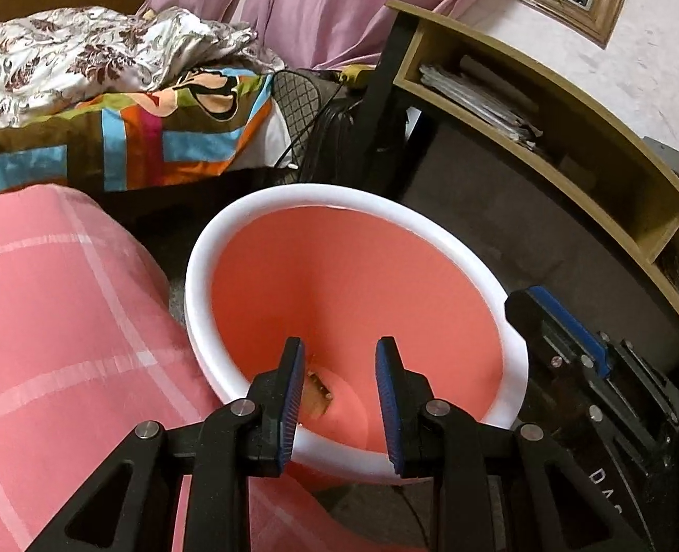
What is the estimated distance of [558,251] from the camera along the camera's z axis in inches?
29.01

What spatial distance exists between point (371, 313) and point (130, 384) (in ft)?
1.00

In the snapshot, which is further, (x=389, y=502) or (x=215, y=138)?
(x=215, y=138)

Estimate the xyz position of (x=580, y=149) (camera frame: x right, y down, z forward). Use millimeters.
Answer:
(519, -265, 500)

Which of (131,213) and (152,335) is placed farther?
(131,213)

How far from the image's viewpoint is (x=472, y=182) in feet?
2.69

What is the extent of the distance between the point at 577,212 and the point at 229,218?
0.50 meters

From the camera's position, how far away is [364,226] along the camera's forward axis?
0.34 m

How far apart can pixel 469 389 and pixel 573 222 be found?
0.71 metres

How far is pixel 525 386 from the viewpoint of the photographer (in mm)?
208

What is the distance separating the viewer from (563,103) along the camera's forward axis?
17.40 inches

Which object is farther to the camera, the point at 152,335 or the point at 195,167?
the point at 195,167

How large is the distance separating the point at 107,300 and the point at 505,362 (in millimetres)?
293

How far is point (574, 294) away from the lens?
74.1 cm

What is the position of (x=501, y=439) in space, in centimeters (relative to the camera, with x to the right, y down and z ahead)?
(4.2, 4.3, 6.8)

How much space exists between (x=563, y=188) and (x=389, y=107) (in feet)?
1.13

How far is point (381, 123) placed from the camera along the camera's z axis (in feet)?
1.82

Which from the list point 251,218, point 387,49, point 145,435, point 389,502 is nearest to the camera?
point 145,435

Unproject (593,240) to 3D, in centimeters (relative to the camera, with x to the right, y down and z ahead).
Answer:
(69.0, -8.8, 66.2)

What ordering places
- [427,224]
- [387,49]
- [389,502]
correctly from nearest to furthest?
[427,224] < [389,502] < [387,49]

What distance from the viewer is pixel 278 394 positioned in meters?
0.09

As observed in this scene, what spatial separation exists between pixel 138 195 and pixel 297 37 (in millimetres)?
818

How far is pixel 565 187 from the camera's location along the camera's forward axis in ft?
1.29
